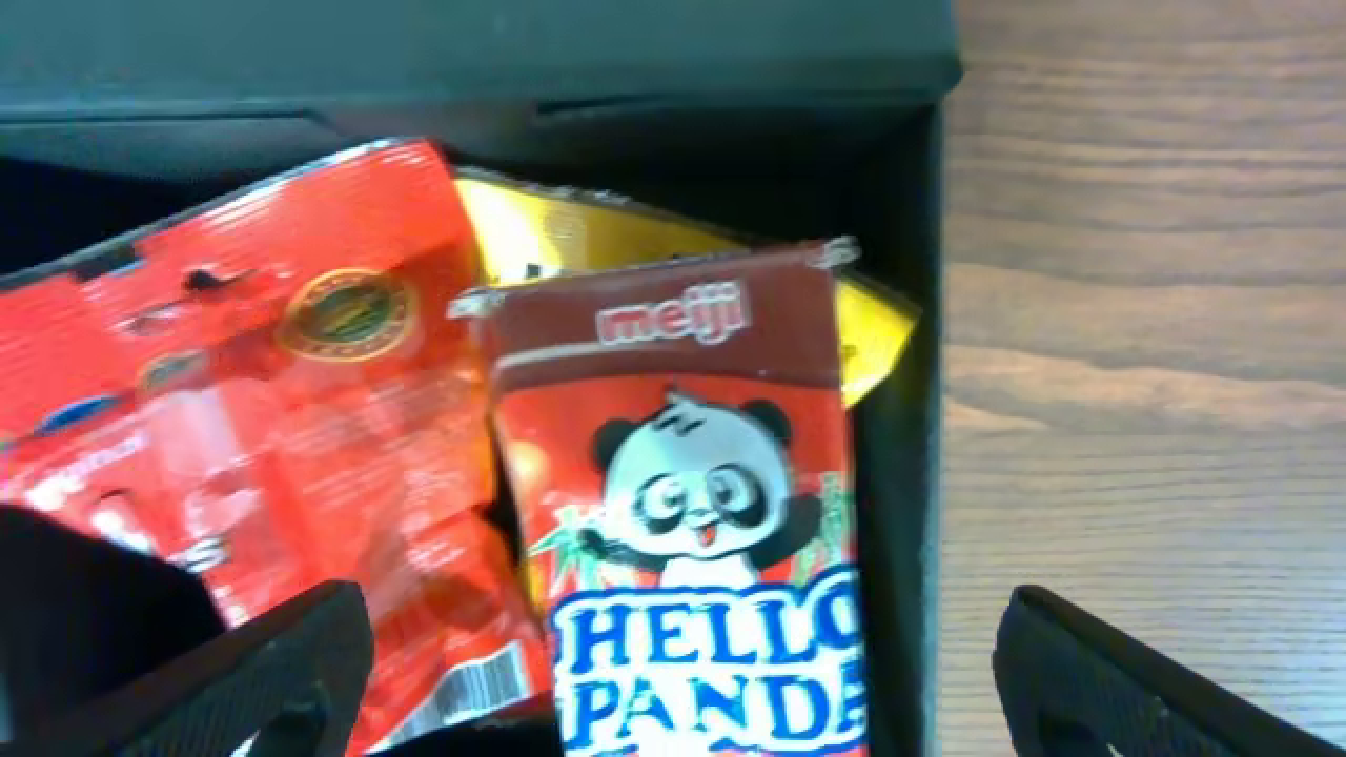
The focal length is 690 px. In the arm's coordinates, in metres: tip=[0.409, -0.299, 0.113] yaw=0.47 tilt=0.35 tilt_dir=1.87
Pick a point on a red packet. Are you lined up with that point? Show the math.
Red packet: pixel (245, 396)
Where the gripper would land: (663, 550)
Error right in the picture: about -0.083 m
Error up in the picture: about 0.024 m
Picture right, in the arm's axes = (cos(yaw), sin(yaw)) = (cos(0.47), sin(0.47)) = (0.892, 0.453)
Picture up, in the arm's axes = (-sin(yaw), cos(yaw)) = (-0.453, 0.892)
Move = error right * picture right + error up * picture up = -0.083 * (0.892, 0.453) + 0.024 * (-0.453, 0.892) = (-0.085, -0.016) m
Goal = tip + move = (0.409, -0.299) + (-0.085, -0.016) = (0.324, -0.315) m
Length of the move = sqrt((-0.085)^2 + (-0.016)^2) = 0.086 m
Lined up (within 0.02 m)? 0.086 >= 0.02, so no
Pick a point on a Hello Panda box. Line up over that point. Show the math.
Hello Panda box: pixel (669, 417)
Where the gripper would land: (663, 550)
Error right in the picture: about 0.001 m
Error up in the picture: about 0.024 m
Picture right, in the arm's axes = (cos(yaw), sin(yaw)) = (cos(0.47), sin(0.47)) = (0.892, 0.453)
Picture up, in the arm's axes = (-sin(yaw), cos(yaw)) = (-0.453, 0.892)
Move = error right * picture right + error up * picture up = 0.001 * (0.892, 0.453) + 0.024 * (-0.453, 0.892) = (-0.010, 0.022) m
Goal = tip + move = (0.409, -0.299) + (-0.010, 0.022) = (0.399, -0.277) m
Length of the move = sqrt((-0.010)^2 + 0.022^2) = 0.024 m
Lined up before the move (within 0.02 m)? 0.024 >= 0.02, so no
